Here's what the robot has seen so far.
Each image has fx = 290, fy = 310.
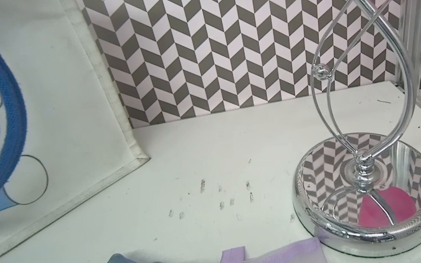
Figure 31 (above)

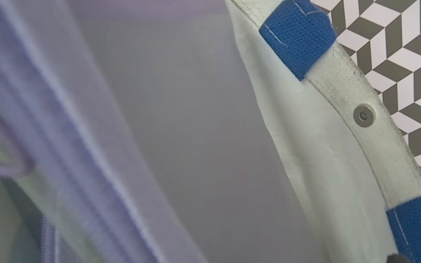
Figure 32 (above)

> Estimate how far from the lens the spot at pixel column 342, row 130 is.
About 17.7 cm
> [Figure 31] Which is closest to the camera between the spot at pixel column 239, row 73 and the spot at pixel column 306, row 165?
The spot at pixel column 306, row 165
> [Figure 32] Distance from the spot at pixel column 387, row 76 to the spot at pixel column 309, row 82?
About 14.8 cm
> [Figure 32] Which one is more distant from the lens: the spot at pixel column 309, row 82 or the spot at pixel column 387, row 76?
The spot at pixel column 387, row 76
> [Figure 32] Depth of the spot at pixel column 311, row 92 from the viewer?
About 17.5 cm
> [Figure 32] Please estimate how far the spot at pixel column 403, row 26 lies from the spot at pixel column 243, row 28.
About 17.4 cm
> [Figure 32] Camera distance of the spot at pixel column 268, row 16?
About 16.6 cm
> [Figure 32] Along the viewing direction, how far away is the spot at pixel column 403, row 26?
About 23.1 cm
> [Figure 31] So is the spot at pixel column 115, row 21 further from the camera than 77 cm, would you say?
No
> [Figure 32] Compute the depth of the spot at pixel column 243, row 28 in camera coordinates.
About 17.2 cm
